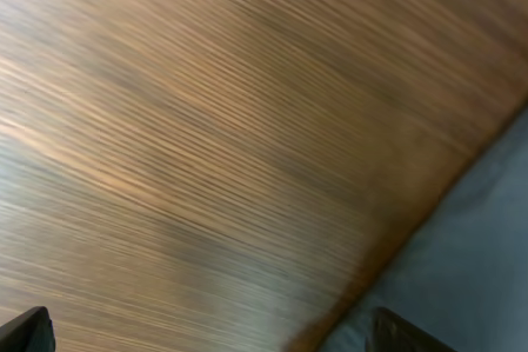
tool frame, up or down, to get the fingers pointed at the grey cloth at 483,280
down
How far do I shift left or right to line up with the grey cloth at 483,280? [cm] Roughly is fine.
right by 15 cm
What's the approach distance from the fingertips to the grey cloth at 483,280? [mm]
roughly 97 mm
